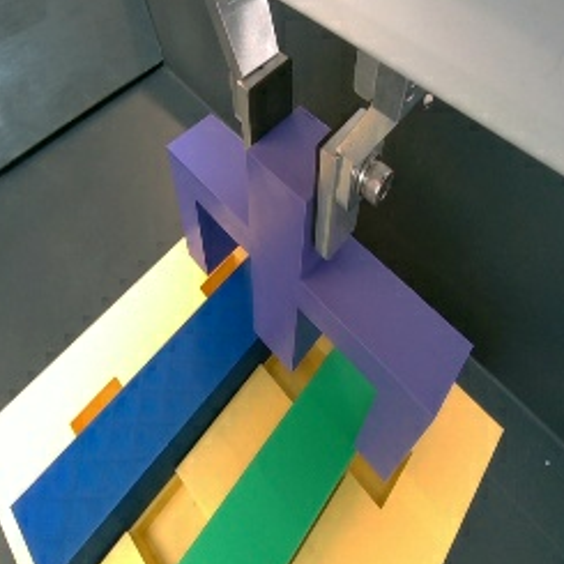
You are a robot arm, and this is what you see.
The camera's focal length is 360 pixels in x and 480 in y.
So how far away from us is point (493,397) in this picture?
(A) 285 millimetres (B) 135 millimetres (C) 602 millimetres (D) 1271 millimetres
A
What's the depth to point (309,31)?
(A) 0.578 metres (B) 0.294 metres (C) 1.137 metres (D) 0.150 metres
B
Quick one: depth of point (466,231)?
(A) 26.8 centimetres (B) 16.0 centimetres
A
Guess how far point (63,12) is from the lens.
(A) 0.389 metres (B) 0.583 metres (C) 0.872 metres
A
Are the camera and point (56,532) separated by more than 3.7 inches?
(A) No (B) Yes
B
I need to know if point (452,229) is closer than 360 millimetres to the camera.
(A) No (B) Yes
B
